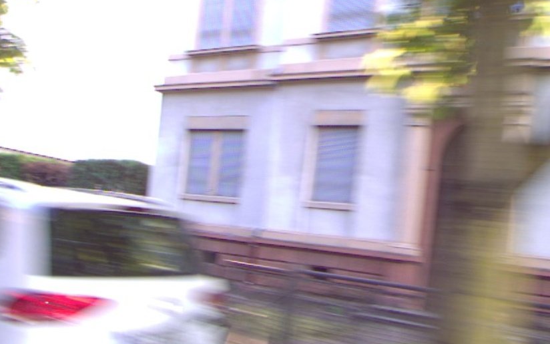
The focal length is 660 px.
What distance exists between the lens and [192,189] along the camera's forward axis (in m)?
17.2

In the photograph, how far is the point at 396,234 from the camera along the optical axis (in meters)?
12.7

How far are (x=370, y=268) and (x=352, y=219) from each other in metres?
1.13

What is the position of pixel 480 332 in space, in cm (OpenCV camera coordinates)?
(107, 80, 328)

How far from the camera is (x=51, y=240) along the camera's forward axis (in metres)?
4.06

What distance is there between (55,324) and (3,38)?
899 centimetres

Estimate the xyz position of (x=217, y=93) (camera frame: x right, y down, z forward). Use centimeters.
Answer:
(-131, -180, 1694)

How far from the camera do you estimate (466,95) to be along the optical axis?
10.9ft

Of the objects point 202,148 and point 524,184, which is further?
point 202,148

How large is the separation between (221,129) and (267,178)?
76.3 inches

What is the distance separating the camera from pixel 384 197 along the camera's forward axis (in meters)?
13.0

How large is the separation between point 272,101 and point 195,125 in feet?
8.13

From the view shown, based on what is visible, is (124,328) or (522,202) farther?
(124,328)

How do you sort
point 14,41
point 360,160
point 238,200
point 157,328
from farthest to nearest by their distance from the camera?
1. point 238,200
2. point 360,160
3. point 14,41
4. point 157,328

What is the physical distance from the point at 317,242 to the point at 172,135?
5720 mm

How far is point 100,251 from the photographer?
4894 millimetres

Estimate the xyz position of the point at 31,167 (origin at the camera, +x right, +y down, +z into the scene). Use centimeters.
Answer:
(-686, -2, 2070)

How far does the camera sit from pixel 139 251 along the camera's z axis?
5346mm

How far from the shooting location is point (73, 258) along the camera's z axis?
15.3 feet

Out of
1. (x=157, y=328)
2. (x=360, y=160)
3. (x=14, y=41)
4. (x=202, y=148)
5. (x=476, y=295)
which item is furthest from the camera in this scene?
(x=202, y=148)

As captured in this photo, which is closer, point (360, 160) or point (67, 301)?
point (67, 301)

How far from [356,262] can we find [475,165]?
32.4 ft

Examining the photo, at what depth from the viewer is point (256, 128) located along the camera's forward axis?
16.0m
